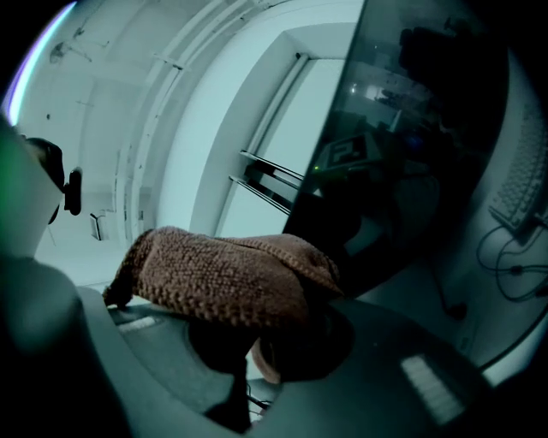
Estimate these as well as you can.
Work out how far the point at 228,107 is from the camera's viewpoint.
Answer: ~447 millimeters
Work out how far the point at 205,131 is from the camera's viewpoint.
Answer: ~549 millimeters
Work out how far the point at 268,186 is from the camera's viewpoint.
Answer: ~635 millimeters
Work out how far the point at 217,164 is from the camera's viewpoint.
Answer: ~569 millimeters
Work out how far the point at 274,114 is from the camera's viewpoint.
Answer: ~563 millimeters
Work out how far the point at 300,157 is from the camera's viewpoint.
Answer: ~504 millimeters
